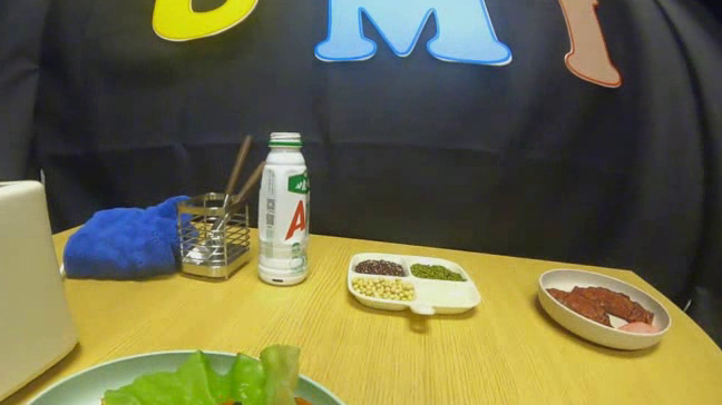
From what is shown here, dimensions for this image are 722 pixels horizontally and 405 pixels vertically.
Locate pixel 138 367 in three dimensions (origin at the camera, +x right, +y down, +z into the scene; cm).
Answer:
(-13.9, 12.0, 17.9)

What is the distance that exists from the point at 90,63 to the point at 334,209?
0.752 m

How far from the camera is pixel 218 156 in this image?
2.254 feet

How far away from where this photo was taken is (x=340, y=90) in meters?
0.652

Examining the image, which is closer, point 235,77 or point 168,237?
point 168,237

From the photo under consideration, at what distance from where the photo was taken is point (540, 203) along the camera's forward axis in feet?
2.155

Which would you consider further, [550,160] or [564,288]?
[550,160]

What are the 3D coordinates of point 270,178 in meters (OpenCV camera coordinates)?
(-0.103, -0.033, 0.414)

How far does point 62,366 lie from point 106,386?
0.270 ft

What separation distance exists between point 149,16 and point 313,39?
41.7cm

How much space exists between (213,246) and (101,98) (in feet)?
2.039

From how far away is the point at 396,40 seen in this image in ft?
2.054

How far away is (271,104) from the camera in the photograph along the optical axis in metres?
0.668

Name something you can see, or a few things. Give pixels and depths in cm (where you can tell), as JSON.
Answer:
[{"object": "blue cloth", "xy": [125, 241], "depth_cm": 38.1}, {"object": "wooden table", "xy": [437, 381], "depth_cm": 25.8}, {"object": "light green lettuce leaf", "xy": [169, 403]}, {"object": "white bottle", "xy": [283, 214], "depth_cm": 41.6}]

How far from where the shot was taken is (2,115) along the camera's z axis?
0.634 metres

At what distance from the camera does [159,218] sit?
0.445 metres

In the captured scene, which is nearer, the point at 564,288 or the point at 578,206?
the point at 564,288

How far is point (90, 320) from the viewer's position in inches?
10.57
